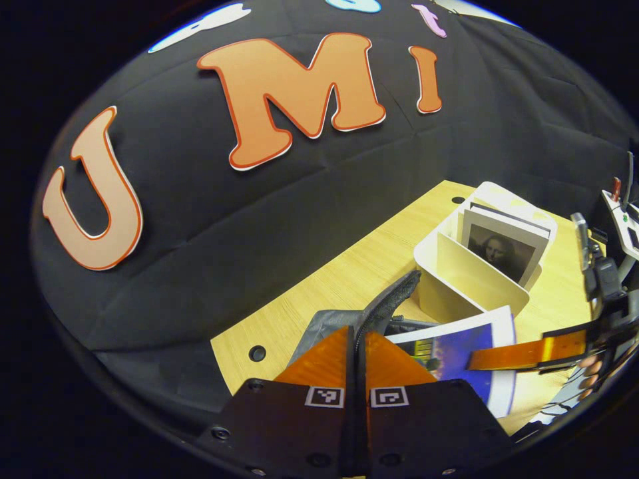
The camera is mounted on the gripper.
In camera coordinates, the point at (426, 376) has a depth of 0.068 meters.
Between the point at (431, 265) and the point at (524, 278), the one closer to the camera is the point at (524, 278).
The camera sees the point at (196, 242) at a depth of 0.372 meters.
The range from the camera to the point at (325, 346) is 0.108 meters.
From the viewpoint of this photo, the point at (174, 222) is 0.322 meters away.
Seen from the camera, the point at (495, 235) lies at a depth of 0.267 meters.
